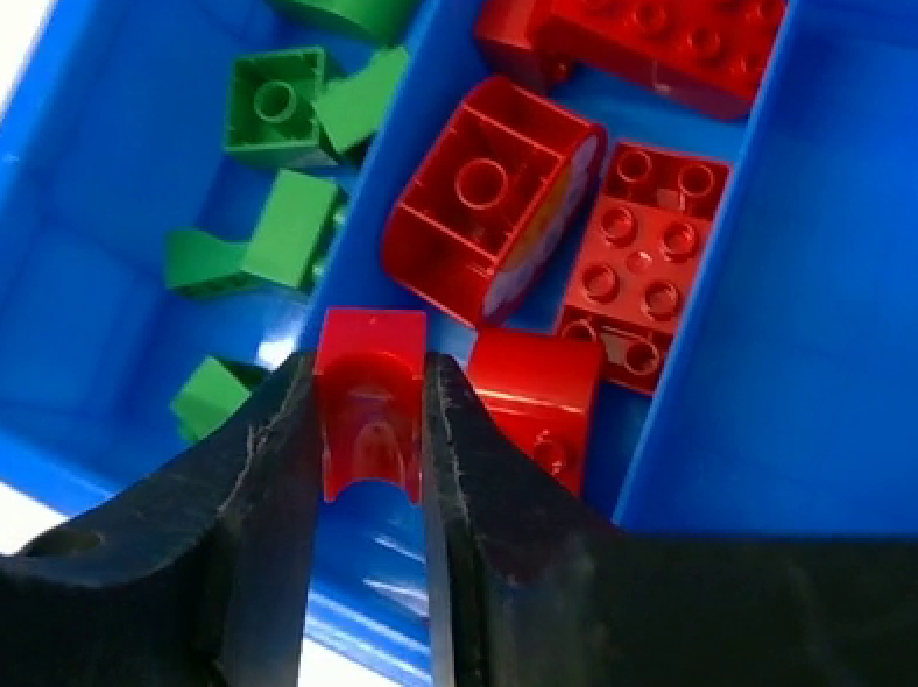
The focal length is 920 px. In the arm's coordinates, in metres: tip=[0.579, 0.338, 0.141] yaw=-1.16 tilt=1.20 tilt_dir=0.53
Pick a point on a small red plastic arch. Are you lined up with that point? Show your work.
Small red plastic arch: at (373, 399)
Spot straight below the gripper: (369, 376)
Offset right in the image ~ 0.002 m
Offset up in the image ~ -0.004 m
Image right, in the arm's axes = (cos(yaw), sin(yaw)) = (cos(-1.16), sin(-1.16)) = (0.399, -0.917)
Image up, in the arm's axes = (-sin(yaw), cos(yaw)) = (0.917, 0.399)
Move = offset right * image right + offset up * image up = 0.002 * (0.399, -0.917) + (-0.004) * (0.917, 0.399) = (-0.003, -0.003) m
New position = tip + move = (0.579, 0.338) + (-0.003, -0.003) = (0.576, 0.335) m
Length of the move = sqrt((-0.003)**2 + (-0.003)**2) = 0.004 m
Lined up (within 0.02 m)? 0.004 < 0.02, so yes
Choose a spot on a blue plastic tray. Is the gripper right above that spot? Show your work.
Blue plastic tray: at (22, 236)
Spot straight below the gripper: (369, 376)
Offset right in the image ~ -0.112 m
Offset up in the image ~ 0.050 m
Image right, in the arm's axes = (cos(yaw), sin(yaw)) = (cos(-1.16), sin(-1.16)) = (0.399, -0.917)
Image up, in the arm's axes = (-sin(yaw), cos(yaw)) = (0.917, 0.399)
Move = offset right * image right + offset up * image up = -0.112 * (0.399, -0.917) + 0.050 * (0.917, 0.399) = (0.001, 0.123) m
New position = tip + move = (0.579, 0.338) + (0.001, 0.123) = (0.580, 0.461) m
Length of the move = sqrt(0.001**2 + 0.123**2) = 0.123 m
Lined up (within 0.02 m)? 0.123 >= 0.02, so no
